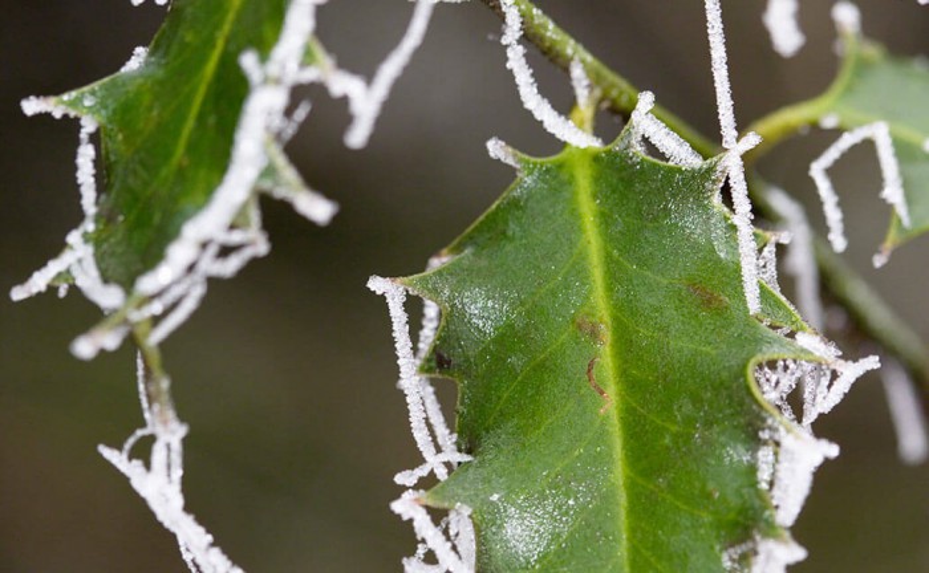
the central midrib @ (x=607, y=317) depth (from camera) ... 164 mm
